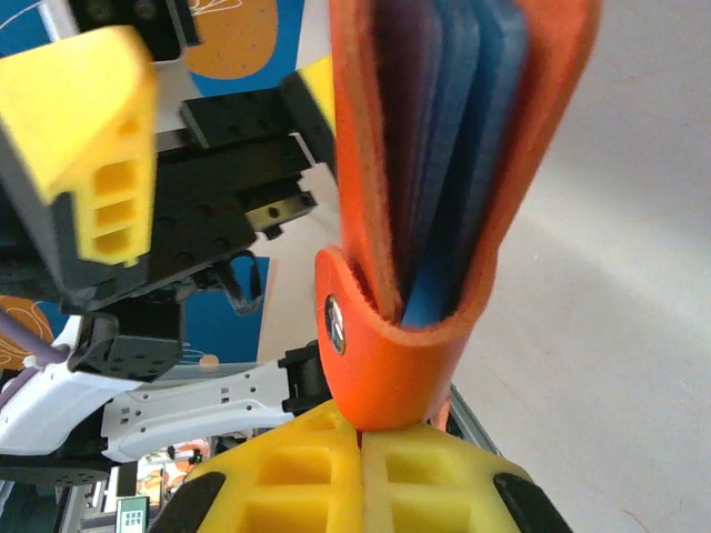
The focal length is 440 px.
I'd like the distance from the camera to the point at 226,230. 0.177 m, roughly.
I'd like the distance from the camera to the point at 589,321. 0.295 m, roughly.
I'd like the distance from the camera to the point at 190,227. 0.169 m, roughly.
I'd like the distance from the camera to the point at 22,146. 0.095 m, roughly.
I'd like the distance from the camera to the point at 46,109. 0.094 m, roughly.
